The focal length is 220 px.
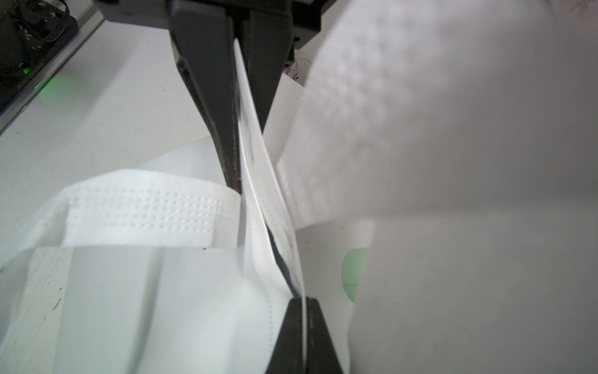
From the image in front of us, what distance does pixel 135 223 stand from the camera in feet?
0.241

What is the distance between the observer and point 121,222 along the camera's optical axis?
72mm

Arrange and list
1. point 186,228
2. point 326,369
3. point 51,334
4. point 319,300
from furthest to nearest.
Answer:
point 319,300 > point 51,334 > point 186,228 > point 326,369

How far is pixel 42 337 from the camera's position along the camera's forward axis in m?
0.218

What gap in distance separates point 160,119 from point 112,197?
325 millimetres

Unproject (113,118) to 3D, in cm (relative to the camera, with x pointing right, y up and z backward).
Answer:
(-26.1, 9.0, -30.6)

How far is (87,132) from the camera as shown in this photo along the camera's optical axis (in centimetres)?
28.5

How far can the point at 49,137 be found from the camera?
0.264m

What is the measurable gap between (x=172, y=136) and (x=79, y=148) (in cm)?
10.7

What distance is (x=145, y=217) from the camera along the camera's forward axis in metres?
0.075

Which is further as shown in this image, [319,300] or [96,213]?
[319,300]

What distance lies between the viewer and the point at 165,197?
0.261 ft

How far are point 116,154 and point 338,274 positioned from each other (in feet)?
1.356

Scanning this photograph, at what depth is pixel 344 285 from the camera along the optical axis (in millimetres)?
434

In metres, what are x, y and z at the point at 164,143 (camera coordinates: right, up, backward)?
(-0.206, 0.062, -0.332)

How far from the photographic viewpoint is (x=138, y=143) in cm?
31.3

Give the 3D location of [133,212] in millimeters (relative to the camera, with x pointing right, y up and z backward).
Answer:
(-56, -8, -74)

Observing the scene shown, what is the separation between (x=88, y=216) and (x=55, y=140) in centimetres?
31.2

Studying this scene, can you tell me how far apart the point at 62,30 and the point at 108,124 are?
0.128 metres

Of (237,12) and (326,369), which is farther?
(237,12)

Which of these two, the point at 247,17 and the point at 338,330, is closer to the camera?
the point at 247,17

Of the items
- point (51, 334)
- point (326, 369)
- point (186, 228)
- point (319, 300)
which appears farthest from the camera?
point (319, 300)

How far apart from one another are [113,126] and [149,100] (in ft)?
0.209
